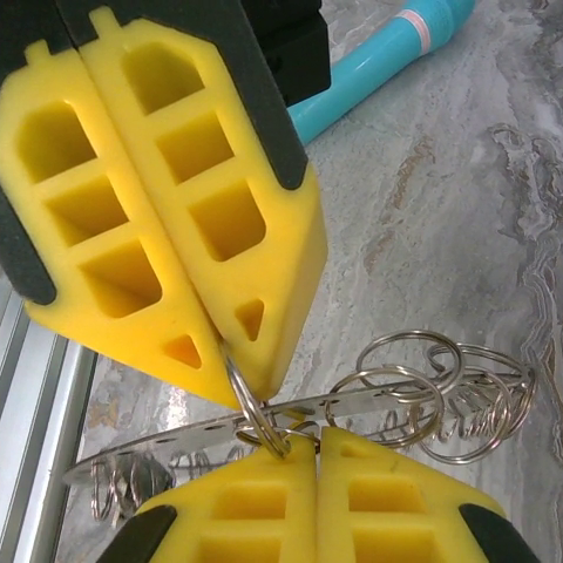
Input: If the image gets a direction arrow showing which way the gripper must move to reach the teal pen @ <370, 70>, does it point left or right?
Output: right
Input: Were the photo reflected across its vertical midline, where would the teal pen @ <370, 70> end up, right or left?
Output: left
